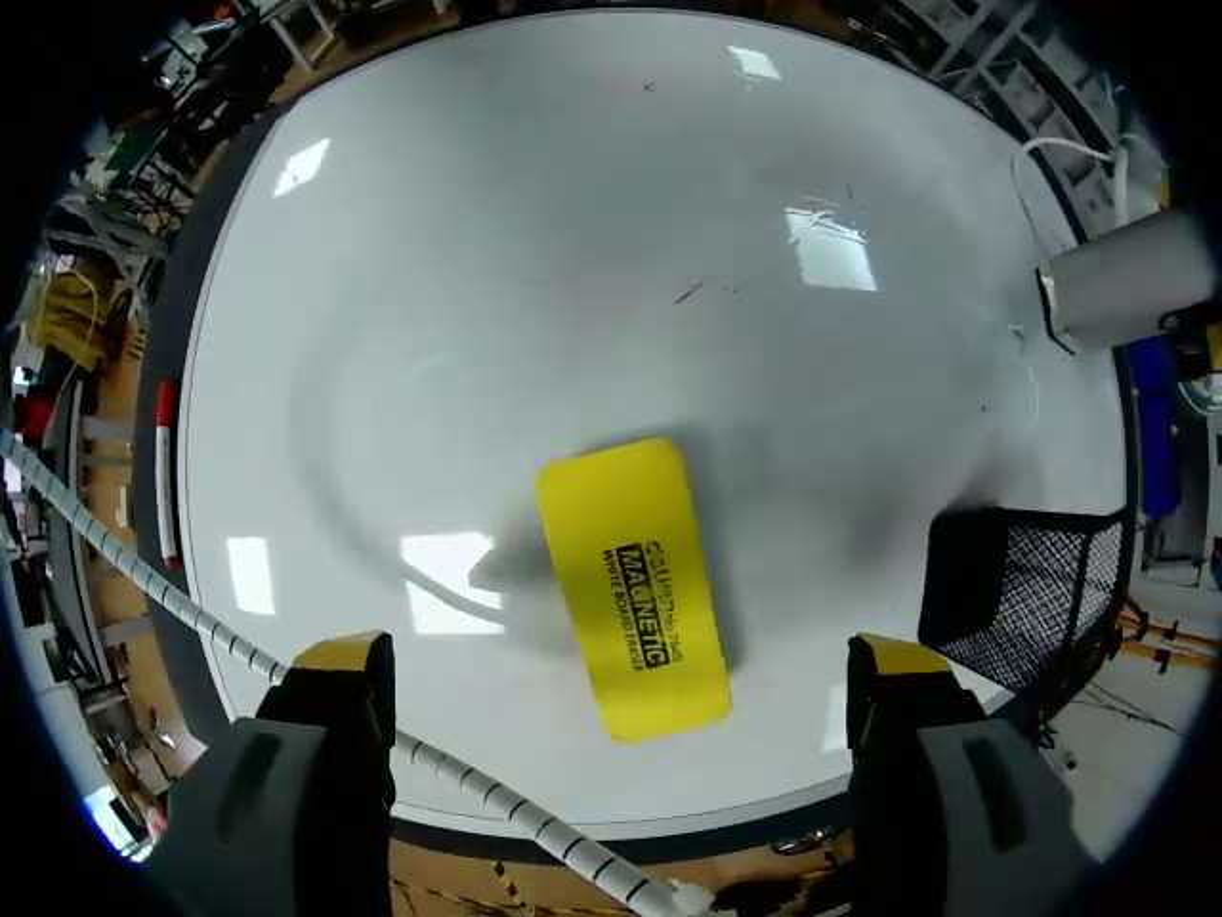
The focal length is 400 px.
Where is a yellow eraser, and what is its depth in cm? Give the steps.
Pixel: (617, 514)
Edges: (570, 607), (706, 575)
Size in the image = √((706 - 570)² + (607 - 575)²) = 140 px
Physical size ≈ 4.7 cm
Depth = focal length × physical size / size in the image = 400 × 4.7 / 140 = 13.4 cm
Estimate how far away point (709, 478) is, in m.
0.157
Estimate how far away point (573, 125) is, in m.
0.161
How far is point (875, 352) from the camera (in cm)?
15.9
